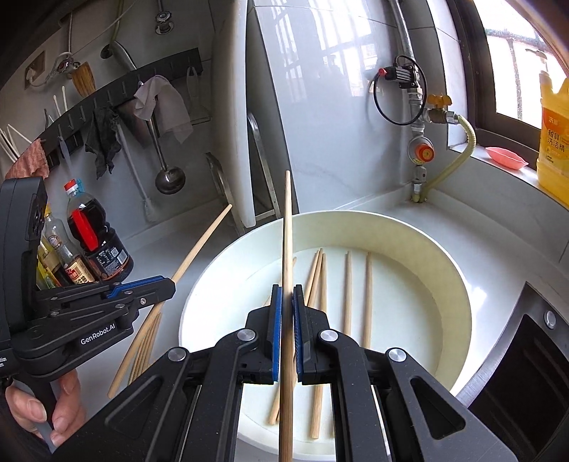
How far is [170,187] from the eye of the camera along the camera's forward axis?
1.372ft

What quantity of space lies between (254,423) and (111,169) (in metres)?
0.509

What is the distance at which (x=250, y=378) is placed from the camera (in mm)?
67

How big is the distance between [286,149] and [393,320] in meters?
0.265

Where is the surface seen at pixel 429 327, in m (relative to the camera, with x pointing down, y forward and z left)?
(0.092, 0.188, -0.156)

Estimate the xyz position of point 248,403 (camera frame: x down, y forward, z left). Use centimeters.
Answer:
(15.4, 16.5, 3.6)

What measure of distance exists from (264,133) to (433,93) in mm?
338

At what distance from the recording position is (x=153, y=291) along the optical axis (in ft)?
0.484

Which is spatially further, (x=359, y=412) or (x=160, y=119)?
(x=160, y=119)

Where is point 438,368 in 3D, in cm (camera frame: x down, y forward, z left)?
(12.2, 14.7, -14.8)

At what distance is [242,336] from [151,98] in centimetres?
46.2

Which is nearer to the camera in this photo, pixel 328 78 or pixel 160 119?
pixel 328 78

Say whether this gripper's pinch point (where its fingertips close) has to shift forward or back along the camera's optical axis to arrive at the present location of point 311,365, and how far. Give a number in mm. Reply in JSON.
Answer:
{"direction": "back", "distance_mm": 61}

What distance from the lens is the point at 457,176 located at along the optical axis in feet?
1.074

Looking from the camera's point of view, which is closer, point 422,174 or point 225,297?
point 225,297

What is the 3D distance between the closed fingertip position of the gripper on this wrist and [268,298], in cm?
14.8

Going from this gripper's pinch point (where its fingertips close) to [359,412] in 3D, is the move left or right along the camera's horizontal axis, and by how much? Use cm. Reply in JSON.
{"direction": "right", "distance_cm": 1.9}

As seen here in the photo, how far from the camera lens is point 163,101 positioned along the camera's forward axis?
315 millimetres

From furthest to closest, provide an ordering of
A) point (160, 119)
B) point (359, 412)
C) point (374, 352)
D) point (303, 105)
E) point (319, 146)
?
point (160, 119)
point (319, 146)
point (303, 105)
point (374, 352)
point (359, 412)

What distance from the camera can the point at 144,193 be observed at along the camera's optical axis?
0.450 metres

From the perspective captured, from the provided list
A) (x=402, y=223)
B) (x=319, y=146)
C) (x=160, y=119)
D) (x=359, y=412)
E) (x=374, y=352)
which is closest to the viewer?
(x=359, y=412)

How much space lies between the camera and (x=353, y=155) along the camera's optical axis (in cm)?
34.7

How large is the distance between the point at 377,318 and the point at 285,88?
31.5 cm

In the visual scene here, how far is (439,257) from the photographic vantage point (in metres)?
0.202

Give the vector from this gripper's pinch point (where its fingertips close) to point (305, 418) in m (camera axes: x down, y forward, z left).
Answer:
(0.119, 0.017, -0.016)

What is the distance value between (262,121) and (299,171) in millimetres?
99

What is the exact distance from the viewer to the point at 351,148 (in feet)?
1.109
